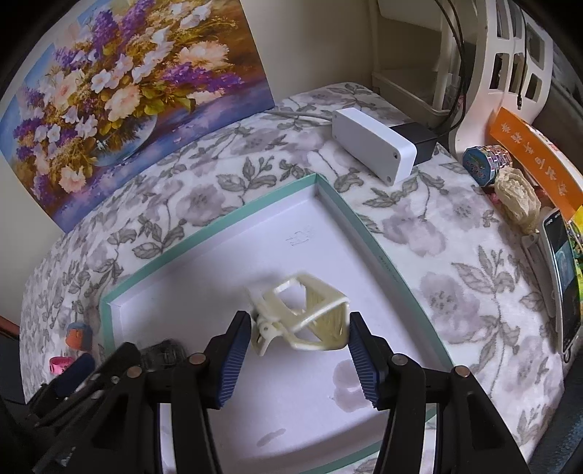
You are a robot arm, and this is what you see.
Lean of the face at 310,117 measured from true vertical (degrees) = 90
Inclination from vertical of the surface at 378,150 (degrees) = 7
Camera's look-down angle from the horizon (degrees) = 58
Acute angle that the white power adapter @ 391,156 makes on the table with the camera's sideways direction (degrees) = 58
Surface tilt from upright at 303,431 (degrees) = 89
